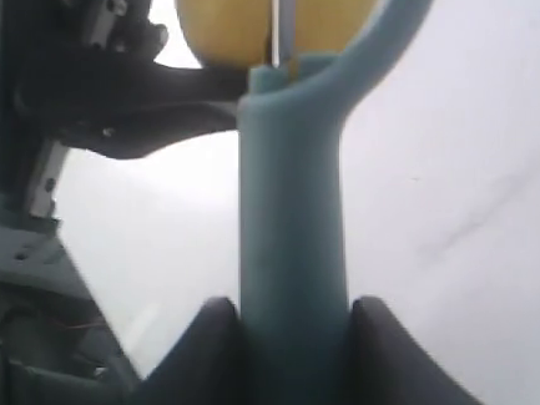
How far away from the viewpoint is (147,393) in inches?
3.26

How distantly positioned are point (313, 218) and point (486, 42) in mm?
412

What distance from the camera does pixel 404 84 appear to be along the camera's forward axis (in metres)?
0.499

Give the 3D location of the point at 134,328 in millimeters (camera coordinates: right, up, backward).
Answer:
(-131, -121, -602)

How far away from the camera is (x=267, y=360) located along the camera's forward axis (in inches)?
4.04

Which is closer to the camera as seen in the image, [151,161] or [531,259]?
[531,259]

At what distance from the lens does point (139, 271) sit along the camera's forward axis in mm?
636

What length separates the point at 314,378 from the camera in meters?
0.102

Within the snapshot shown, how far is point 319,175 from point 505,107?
368 mm

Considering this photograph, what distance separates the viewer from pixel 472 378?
0.369m

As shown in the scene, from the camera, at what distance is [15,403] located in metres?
0.468

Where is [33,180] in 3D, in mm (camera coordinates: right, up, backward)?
(-71, 7, -186)

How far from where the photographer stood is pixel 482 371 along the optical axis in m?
0.367

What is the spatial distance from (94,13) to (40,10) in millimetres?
16

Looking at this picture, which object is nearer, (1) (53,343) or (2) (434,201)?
(2) (434,201)

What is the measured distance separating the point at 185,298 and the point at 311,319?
0.482 meters

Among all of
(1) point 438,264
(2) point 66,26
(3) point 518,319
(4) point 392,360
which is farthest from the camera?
(1) point 438,264

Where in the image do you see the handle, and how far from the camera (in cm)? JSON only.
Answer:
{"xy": [291, 219], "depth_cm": 10.1}
